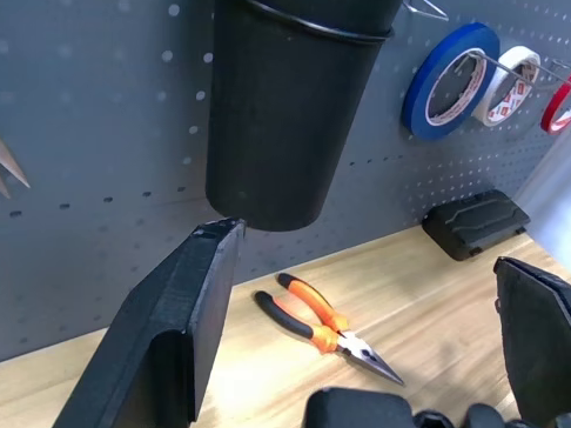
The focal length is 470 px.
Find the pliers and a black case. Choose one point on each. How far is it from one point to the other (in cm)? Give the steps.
Pliers: pixel (331, 338), depth ≈ 44.0 cm
Black case: pixel (465, 226), depth ≈ 64.1 cm
Gap in the image plane ≈ 20.9 cm
Depth gap = 64.1 − 44.0 = 20.1 cm
Distance = √(gap in the image plane² + depth gap²) = √(20.9² + 20.1²) = 29.0 cm
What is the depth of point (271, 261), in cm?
46.6
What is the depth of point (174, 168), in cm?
30.5
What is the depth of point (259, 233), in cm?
41.7
